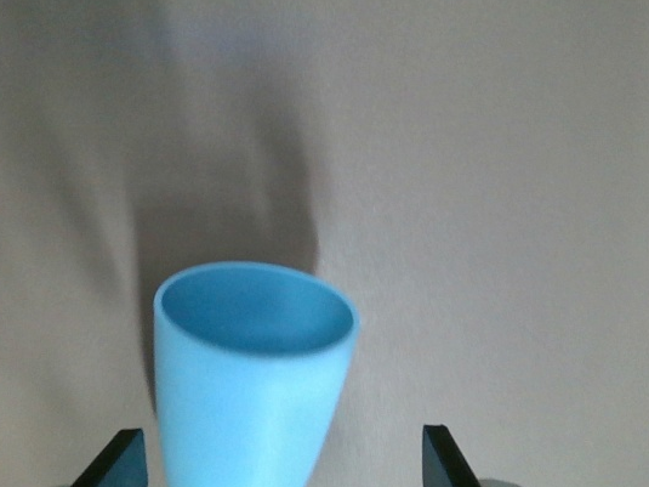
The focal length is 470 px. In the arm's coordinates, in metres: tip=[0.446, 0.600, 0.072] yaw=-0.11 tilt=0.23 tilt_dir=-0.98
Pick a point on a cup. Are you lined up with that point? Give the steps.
Cup: pixel (255, 339)
Spot straight below the gripper: (285, 434)
Offset right in the picture ~ -0.008 m
Offset up in the picture ~ 0.014 m
Picture right, in the arm's axes = (cos(yaw), sin(yaw)) = (cos(-0.11), sin(-0.11)) = (0.994, -0.110)
Picture up, in the arm's axes = (-sin(yaw), cos(yaw)) = (0.110, 0.994)
Move = offset right * picture right + offset up * picture up = -0.008 * (0.994, -0.110) + 0.014 * (0.110, 0.994) = (-0.006, 0.015) m
Target = tip + move = (0.446, 0.600) + (-0.006, 0.015) = (0.440, 0.615) m
Length of the move = sqrt((-0.006)**2 + 0.015**2) = 0.016 m
Lined up (within 0.02 m)? 0.016 < 0.02, so yes
